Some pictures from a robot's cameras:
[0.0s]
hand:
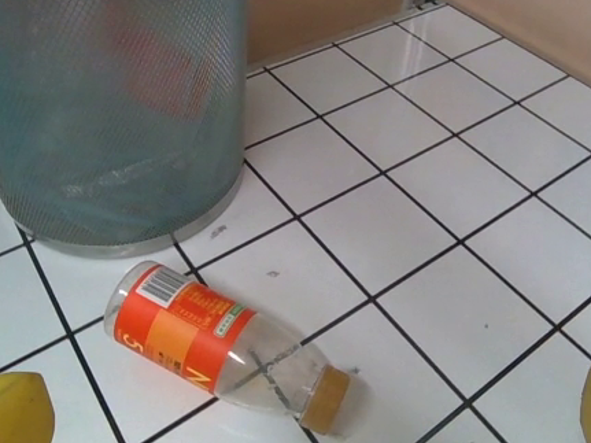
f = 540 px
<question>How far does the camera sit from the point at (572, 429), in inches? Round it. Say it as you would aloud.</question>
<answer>Fourteen inches.</answer>
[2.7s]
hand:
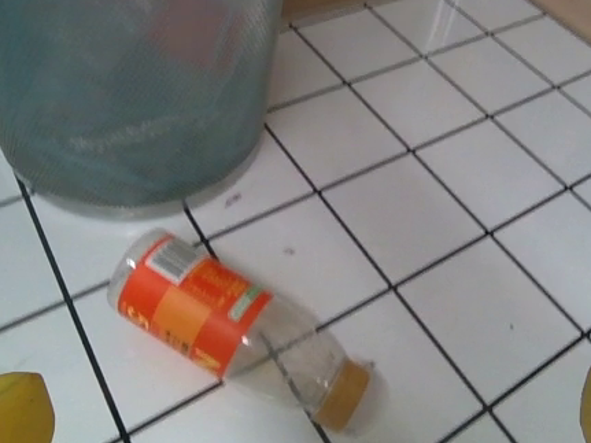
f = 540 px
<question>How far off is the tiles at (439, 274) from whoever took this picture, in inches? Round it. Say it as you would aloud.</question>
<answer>Sixteen inches.</answer>
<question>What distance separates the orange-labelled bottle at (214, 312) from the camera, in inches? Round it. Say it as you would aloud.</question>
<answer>Twelve inches.</answer>
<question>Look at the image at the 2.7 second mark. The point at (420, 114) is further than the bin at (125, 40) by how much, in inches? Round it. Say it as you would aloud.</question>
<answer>Nine inches.</answer>
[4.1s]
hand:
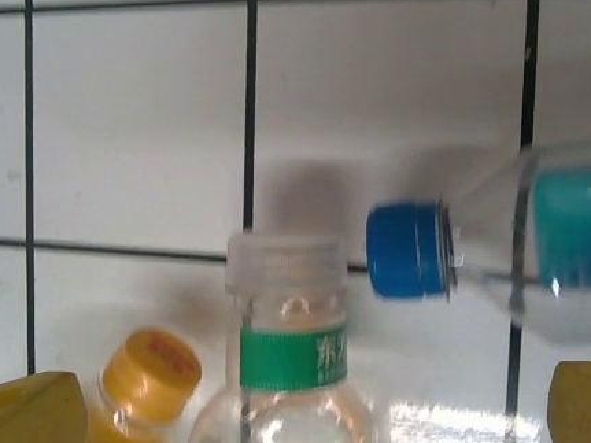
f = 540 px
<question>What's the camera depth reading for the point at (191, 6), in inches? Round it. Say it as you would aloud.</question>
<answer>Eight inches.</answer>
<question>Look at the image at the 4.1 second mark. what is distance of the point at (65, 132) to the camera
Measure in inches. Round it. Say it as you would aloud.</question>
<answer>Nine inches.</answer>
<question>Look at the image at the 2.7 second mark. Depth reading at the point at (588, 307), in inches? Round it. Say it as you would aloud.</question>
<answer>Sixteen inches.</answer>
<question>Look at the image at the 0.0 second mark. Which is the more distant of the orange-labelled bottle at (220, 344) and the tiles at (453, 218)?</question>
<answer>The tiles.</answer>
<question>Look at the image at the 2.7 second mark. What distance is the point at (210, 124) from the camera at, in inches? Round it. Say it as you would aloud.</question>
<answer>Fourteen inches.</answer>
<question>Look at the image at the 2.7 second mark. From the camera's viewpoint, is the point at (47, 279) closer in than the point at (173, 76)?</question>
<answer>No.</answer>
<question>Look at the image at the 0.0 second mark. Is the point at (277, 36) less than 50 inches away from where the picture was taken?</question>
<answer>Yes.</answer>
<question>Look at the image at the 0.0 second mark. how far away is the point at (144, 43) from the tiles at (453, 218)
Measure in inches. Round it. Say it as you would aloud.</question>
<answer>Twelve inches.</answer>
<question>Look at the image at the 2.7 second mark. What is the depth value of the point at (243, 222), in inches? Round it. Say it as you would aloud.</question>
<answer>Sixteen inches.</answer>
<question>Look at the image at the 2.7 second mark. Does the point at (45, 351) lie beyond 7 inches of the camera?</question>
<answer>Yes.</answer>
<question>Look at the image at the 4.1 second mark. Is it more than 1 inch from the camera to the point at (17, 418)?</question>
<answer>Yes.</answer>
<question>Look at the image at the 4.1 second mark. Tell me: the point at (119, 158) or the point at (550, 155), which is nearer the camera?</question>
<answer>The point at (550, 155).</answer>
